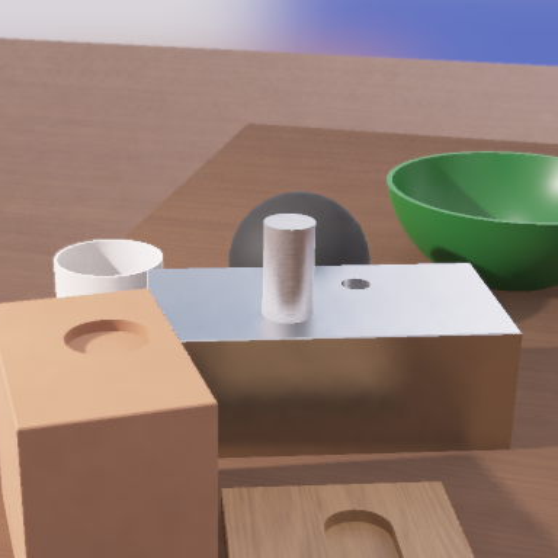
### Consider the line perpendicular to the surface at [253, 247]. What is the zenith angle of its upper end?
64 degrees

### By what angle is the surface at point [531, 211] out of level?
52 degrees

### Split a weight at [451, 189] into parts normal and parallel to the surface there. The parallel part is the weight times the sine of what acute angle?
64 degrees

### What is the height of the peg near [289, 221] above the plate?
0.04m

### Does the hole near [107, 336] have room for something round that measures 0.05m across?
No

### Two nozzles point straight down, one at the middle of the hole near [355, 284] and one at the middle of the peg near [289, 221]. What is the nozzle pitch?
0.04m

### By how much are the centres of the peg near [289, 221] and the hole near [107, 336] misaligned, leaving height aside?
0.10m

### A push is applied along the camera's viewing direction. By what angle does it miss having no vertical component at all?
21 degrees

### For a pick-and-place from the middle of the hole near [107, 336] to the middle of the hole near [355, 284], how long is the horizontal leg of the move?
0.14m

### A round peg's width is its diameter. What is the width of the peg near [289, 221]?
0.02m

